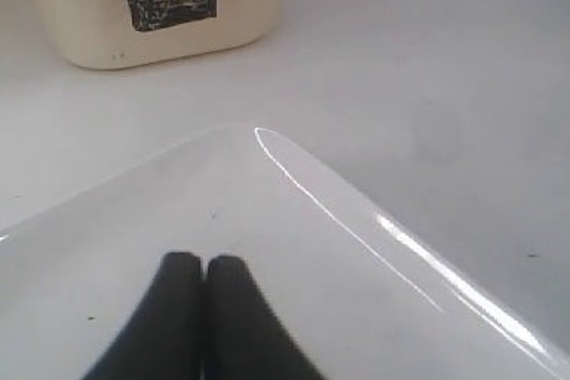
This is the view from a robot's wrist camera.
(1) What is the lateral distance, with direction, from the gripper tips to the plate near x=354, y=288? Give it in centimetres. Format: JSON Use signs: + is right.
Solution: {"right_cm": 6.8}
(2) What forward advance puts the fingertips level with the plate near x=354, y=288? Give it in centimetres. Format: JSON
Solution: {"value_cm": 16.9}
